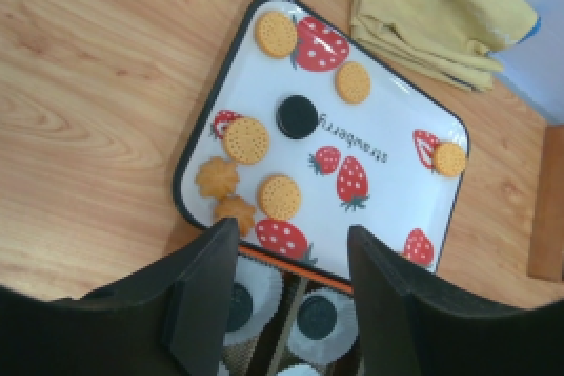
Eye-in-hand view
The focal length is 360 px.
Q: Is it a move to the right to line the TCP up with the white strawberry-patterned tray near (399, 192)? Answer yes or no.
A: yes
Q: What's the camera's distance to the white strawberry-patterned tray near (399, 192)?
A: 46.8 centimeters
